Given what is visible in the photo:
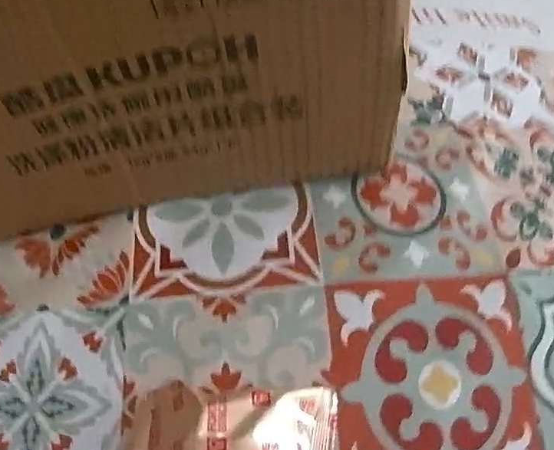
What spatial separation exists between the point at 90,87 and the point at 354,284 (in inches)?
5.56

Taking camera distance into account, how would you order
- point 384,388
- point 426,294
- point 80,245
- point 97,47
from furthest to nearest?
point 80,245
point 426,294
point 384,388
point 97,47

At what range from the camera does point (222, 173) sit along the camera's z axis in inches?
9.07

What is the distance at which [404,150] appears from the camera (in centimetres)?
26.0

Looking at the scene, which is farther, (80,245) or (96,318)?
(80,245)

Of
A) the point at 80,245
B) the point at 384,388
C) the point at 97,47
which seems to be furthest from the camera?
the point at 80,245

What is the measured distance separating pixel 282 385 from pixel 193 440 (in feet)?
0.177

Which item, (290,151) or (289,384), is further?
(290,151)

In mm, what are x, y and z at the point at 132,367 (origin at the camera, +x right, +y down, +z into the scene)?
(-64, 63, 197)

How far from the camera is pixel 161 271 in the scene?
22.4 centimetres

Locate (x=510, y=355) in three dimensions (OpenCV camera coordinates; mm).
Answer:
(108, 51, 191)

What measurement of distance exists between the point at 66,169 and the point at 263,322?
0.116 metres

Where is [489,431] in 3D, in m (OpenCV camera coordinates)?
(0.094, 0.080, 0.172)

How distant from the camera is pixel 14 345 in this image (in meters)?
0.205

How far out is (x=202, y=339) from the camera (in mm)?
203

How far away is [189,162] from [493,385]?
17.0 centimetres

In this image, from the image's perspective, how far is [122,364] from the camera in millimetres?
198

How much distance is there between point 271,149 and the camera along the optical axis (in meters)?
0.220

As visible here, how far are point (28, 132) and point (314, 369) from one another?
160 mm

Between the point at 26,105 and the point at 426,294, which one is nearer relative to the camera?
the point at 26,105

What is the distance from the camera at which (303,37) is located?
0.171 meters

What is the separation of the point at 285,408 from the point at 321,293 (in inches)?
2.52

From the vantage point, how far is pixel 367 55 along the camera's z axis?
181mm
